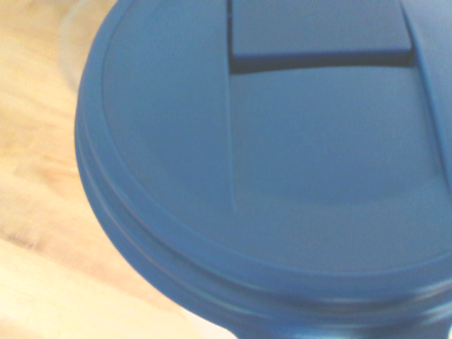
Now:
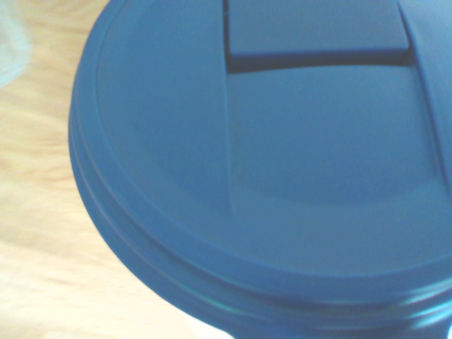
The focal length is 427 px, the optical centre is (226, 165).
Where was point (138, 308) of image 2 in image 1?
out of view
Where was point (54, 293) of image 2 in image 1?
out of view
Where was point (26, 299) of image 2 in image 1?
out of view
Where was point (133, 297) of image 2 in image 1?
out of view
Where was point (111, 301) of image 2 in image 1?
out of view
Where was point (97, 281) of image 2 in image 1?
out of view
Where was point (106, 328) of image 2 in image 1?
out of view
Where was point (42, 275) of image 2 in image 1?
out of view
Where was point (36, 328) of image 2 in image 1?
out of view
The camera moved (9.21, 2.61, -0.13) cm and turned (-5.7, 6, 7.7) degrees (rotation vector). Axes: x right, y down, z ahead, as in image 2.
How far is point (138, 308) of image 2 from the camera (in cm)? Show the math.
Match in image 1: out of view, so can't triangulate
Depth ≈ 38.4 cm
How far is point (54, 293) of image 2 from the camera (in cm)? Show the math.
Match in image 1: out of view, so can't triangulate
Depth ≈ 36.9 cm
